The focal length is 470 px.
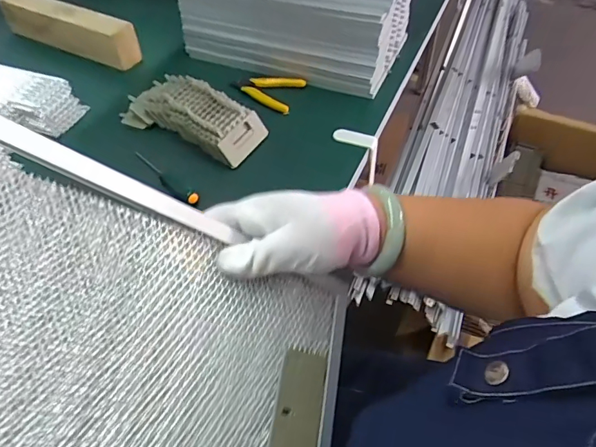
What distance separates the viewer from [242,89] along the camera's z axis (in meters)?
0.74

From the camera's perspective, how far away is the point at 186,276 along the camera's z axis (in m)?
0.29

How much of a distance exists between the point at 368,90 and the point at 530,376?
55.1cm

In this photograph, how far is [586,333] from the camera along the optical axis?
0.714ft

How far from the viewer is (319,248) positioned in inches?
12.44

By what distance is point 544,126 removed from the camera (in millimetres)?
987

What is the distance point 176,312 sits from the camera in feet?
0.95

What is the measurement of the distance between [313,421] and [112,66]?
703 mm

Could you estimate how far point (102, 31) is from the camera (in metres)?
0.75

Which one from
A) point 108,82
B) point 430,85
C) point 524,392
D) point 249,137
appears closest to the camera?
point 524,392

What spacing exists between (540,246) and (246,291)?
0.672 ft

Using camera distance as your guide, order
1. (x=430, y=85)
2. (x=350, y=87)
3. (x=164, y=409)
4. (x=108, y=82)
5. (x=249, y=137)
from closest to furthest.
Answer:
(x=164, y=409)
(x=249, y=137)
(x=350, y=87)
(x=108, y=82)
(x=430, y=85)

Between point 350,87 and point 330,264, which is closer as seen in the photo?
point 330,264

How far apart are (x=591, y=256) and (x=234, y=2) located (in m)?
0.61

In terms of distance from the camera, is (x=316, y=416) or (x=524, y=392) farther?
(x=316, y=416)

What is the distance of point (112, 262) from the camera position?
275 mm

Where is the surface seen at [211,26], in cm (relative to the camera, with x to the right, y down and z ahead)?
(-13.9, -31.7, 75.0)

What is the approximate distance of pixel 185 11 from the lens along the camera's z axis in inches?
29.50

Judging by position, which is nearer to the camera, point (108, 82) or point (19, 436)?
point (19, 436)

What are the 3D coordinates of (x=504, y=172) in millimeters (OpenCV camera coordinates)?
(342, -84, 763)

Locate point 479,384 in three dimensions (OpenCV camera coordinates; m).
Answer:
(0.100, 0.088, 0.254)

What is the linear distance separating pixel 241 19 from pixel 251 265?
21.19 inches

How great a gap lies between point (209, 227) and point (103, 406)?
0.12 metres
